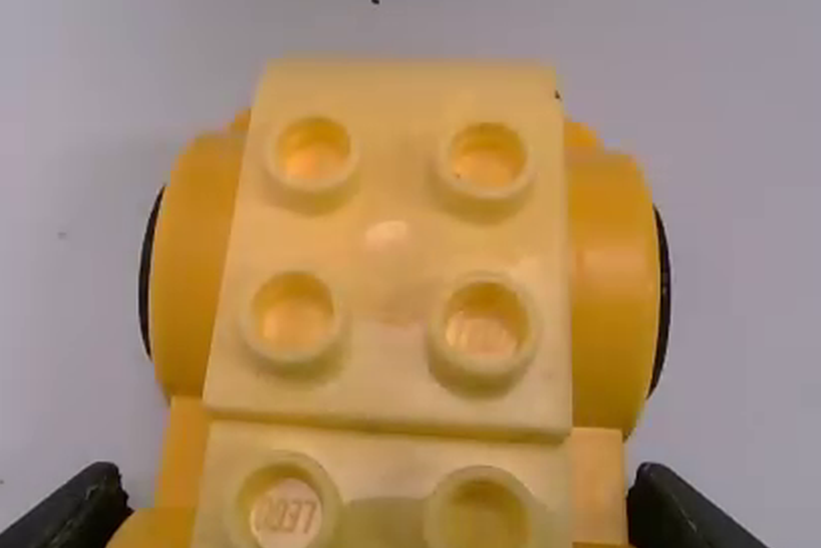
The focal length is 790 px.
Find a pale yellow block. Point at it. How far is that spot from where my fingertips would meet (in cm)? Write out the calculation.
Where the fingertips would meet: at (368, 510), depth: about 9.5 cm
Pale yellow block: at (394, 294), depth: about 7.1 cm
Ahead = object depth - fingertip depth = 7.1 - 9.5 = -2.4 cm
Right of the fingertips: about 0.2 cm
Down from the fingertips: about -2.8 cm
Total distance = sqrt(ahead^2 + right^2 + down^2) = sqrt((-2.4)^2 + 0.2^2 + (-2.8)^2) = 3.7 cm
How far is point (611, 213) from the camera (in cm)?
8.2
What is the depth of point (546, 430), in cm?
6.7
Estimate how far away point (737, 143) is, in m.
0.12
